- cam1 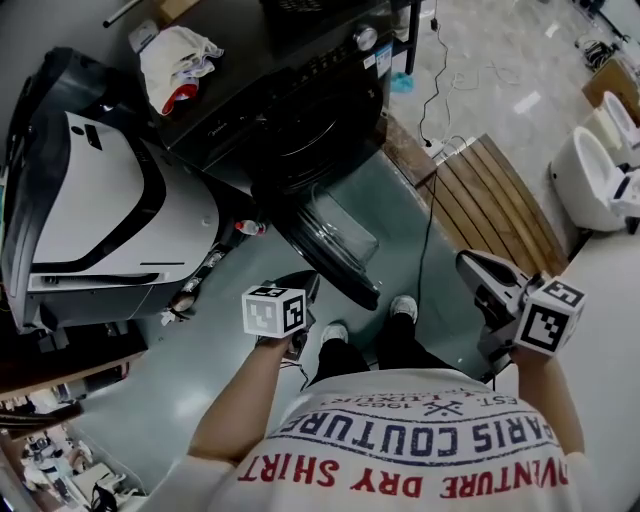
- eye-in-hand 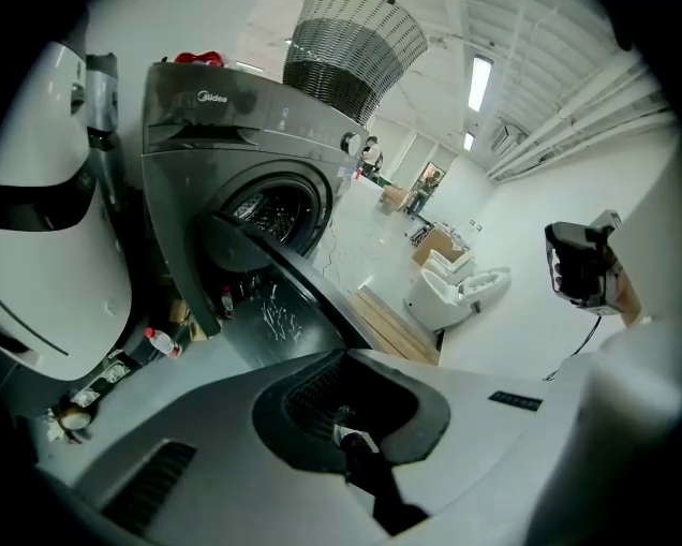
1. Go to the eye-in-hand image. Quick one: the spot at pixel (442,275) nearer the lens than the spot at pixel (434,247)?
yep
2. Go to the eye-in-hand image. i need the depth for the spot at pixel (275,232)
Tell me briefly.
The spot at pixel (275,232) sits about 0.64 m away.
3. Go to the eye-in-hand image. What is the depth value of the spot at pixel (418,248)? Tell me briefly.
Around 2.51 m.
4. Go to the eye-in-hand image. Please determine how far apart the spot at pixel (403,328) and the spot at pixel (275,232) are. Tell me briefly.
Estimated: 1.26 m.
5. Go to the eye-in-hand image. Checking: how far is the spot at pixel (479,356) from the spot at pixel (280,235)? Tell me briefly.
Just about 1.46 m.
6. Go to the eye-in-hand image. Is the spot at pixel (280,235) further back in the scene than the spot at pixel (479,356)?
nope
